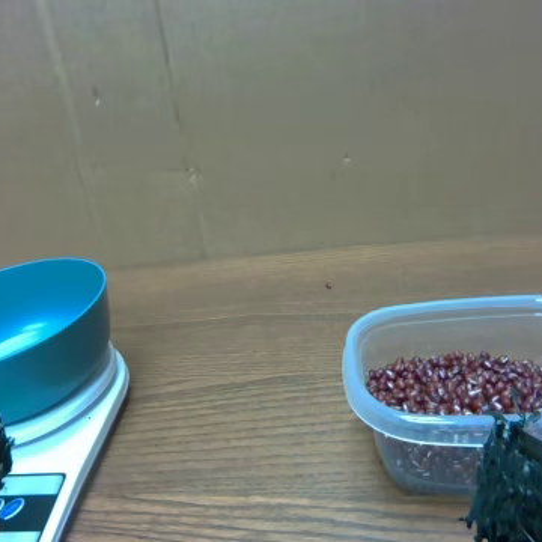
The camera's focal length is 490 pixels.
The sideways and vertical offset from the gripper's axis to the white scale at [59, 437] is 5.3 inches to the left and 7.2 inches down.
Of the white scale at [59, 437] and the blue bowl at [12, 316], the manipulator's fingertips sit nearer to the white scale.
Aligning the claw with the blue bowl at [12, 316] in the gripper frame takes 8.5 inches to the left and 6.0 inches down.
